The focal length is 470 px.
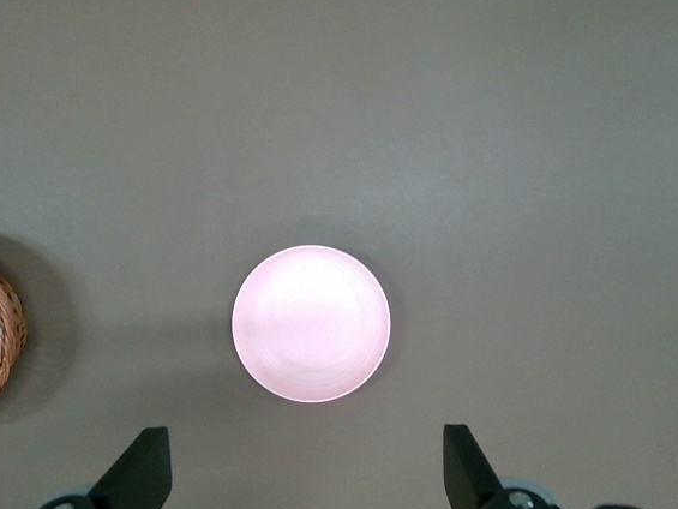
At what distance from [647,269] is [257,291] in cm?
50.4

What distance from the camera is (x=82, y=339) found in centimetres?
59.3

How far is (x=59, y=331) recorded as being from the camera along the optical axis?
0.592m

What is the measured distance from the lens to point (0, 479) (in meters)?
0.595

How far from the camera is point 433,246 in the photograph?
1.953ft

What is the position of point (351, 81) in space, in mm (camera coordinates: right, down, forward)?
(15, -219, 591)

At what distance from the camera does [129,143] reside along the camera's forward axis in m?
0.589

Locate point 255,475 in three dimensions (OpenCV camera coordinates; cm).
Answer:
(-11.0, 29.0, 59.8)

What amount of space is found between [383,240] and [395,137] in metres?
0.132

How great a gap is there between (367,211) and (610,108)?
338 mm

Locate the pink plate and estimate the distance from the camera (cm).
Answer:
(311,323), 58.8 cm

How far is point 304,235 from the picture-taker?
1.946 ft

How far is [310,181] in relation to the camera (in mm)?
592

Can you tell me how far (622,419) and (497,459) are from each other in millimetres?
173

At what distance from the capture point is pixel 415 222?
594 millimetres
